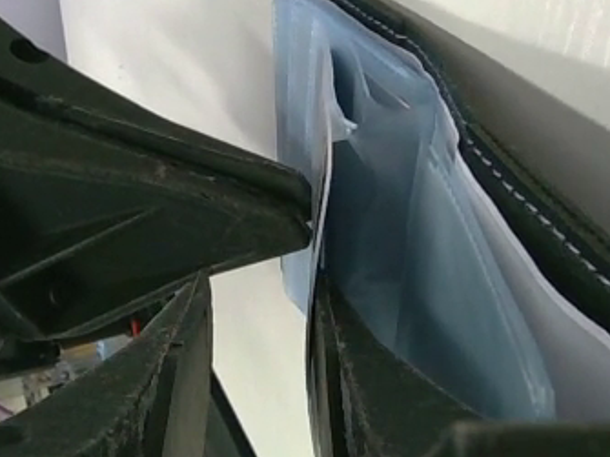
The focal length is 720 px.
larger camera distance the spot at (279, 323) or the spot at (2, 161): The spot at (279, 323).
Distance (the spot at (299, 239), the spot at (2, 161)): 7.1 centimetres.
the spot at (31, 213) z distance from camera: 17.9 centimetres.
